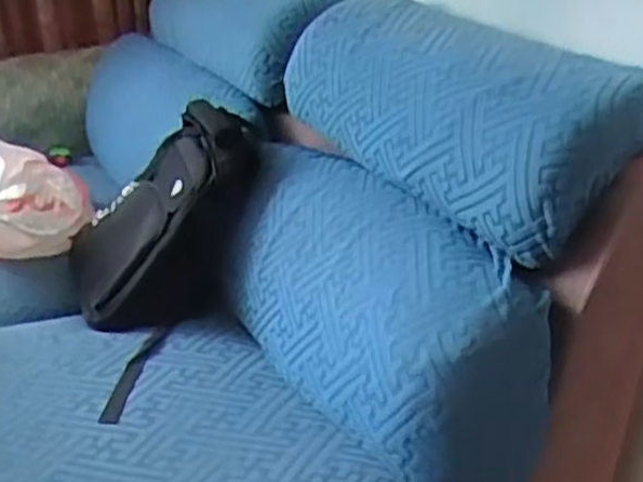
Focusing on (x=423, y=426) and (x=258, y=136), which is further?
(x=258, y=136)

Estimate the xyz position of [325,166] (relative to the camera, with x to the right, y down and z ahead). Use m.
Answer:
(0.007, -0.128, 1.359)

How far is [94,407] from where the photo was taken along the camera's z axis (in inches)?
45.59

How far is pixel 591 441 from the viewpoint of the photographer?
1.106m

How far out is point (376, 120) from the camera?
1275 millimetres

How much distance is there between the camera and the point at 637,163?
1003mm

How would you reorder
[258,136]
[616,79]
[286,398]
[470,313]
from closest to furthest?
1. [470,313]
2. [616,79]
3. [286,398]
4. [258,136]

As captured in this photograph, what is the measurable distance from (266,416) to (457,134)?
493mm

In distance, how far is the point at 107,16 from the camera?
2.714 m

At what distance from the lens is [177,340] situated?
1307 mm

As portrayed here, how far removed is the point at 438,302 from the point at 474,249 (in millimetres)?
120

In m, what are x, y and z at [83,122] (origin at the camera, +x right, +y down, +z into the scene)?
(-0.665, -0.331, 2.197)

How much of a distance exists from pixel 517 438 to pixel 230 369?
468 millimetres

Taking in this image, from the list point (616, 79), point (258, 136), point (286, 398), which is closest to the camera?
point (616, 79)

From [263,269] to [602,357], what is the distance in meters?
0.536

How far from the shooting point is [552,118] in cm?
103.6

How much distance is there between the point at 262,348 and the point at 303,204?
0.246 metres

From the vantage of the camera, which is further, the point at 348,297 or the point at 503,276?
the point at 348,297

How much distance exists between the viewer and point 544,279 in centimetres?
102.9

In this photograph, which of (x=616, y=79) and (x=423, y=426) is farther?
(x=616, y=79)

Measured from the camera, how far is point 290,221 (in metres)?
1.290

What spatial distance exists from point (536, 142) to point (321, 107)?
47.9cm

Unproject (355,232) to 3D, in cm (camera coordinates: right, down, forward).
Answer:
(5.0, -1.2, 118.2)
